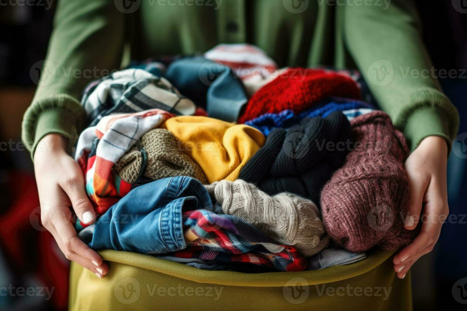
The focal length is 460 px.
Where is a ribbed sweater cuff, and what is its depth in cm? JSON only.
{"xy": [430, 118], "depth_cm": 58.0}
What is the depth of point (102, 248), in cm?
49.4
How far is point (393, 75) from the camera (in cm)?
65.0
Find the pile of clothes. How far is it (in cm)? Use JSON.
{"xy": [241, 163], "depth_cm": 50.8}
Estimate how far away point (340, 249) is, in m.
0.484
